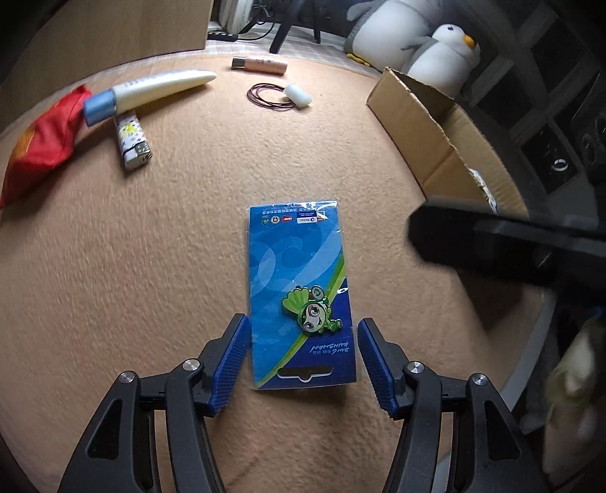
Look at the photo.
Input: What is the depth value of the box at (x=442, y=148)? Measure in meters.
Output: Maybe 0.177 m.
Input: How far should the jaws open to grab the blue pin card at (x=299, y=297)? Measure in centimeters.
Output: 5.4 cm, roughly.
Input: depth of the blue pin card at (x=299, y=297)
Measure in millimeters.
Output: Roughly 126 mm from the viewpoint.
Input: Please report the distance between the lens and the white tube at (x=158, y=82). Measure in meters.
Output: About 0.136 m.
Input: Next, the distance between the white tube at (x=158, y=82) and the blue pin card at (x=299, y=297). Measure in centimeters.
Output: Approximately 22.5 cm.
